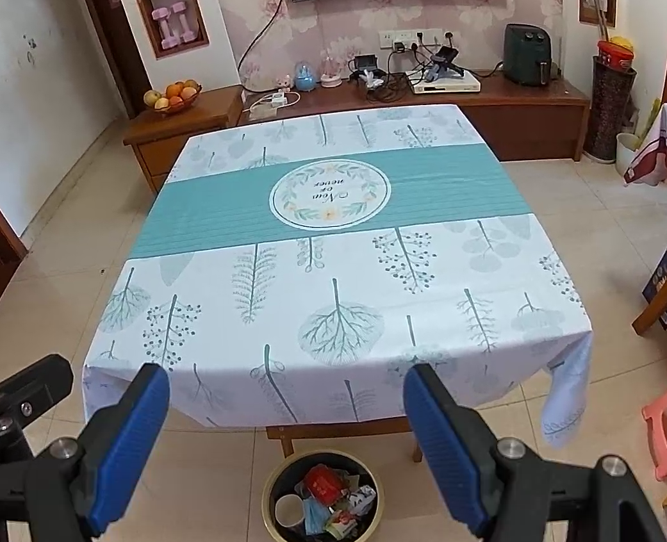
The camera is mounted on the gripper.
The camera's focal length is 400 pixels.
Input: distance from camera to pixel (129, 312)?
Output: Roughly 19.9 in.
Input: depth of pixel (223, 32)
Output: 60.7 in, roughly.
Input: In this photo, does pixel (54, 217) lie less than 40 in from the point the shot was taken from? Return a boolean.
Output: False
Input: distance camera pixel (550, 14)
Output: About 61.2 in.
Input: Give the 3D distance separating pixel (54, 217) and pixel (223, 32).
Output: I get 62.5 in.
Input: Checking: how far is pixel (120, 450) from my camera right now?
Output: Approximately 3.0 in.
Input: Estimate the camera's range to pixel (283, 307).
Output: Maybe 19.1 in.
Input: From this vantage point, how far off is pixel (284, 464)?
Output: 28.9 in from the camera.
